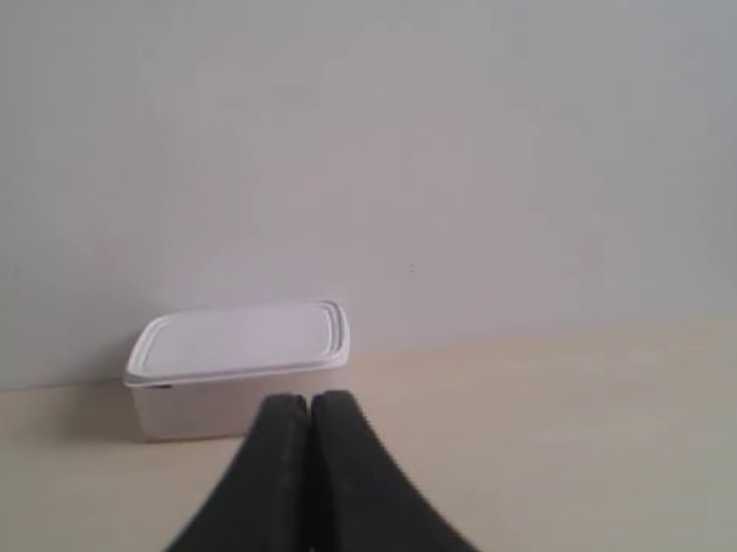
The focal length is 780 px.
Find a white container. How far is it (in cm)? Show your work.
Position in the image: (200, 370)
Opposite edges: (123, 380), (347, 361)
Size in pixels = √((347 − 123)² + (380 − 361)²) = 225 px
Physical size ≈ 18.2 cm
Distance = focal length × physical size ÷ size in pixels = 780 × 18.2 ÷ 225 = 63.1 cm
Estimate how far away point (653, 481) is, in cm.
53.4
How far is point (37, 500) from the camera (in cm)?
59.9
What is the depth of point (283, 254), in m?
0.734
